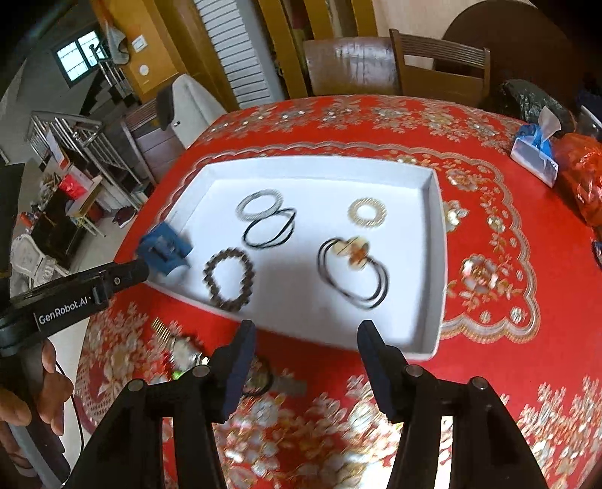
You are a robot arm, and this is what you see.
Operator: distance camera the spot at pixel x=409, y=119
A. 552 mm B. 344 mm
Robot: B. 344 mm
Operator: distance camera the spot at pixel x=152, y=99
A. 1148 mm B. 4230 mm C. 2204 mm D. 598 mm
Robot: D. 598 mm
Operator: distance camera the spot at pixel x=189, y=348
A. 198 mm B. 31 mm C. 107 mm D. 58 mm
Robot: A. 198 mm
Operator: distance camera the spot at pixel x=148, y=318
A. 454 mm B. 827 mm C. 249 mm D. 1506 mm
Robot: C. 249 mm
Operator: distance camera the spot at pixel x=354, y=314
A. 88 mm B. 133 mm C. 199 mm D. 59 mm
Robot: C. 199 mm
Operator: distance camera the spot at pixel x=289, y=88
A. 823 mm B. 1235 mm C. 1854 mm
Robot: A. 823 mm
